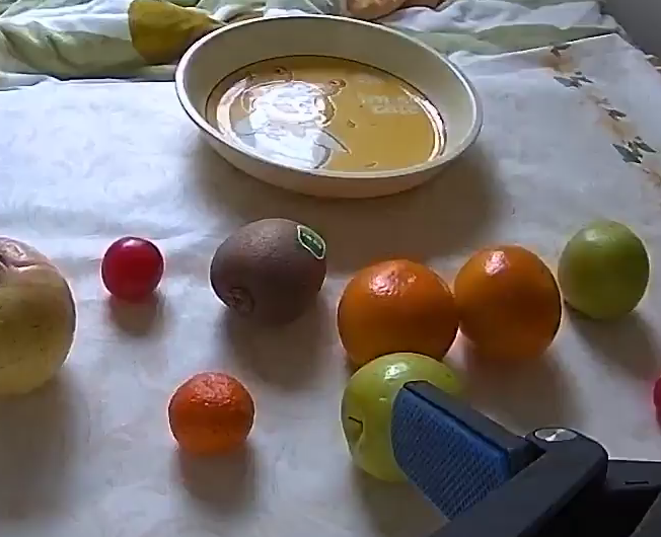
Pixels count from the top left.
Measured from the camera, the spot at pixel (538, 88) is 572 mm away.
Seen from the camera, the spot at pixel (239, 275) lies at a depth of 345 mm.
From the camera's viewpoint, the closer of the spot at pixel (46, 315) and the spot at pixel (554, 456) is the spot at pixel (554, 456).
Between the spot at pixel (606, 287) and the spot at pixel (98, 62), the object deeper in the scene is the spot at pixel (98, 62).
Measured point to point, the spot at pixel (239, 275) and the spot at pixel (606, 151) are 313 mm apart.
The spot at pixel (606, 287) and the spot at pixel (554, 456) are 306 mm apart.
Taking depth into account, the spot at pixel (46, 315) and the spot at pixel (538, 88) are 429 mm apart.
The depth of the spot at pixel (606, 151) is 521 mm.
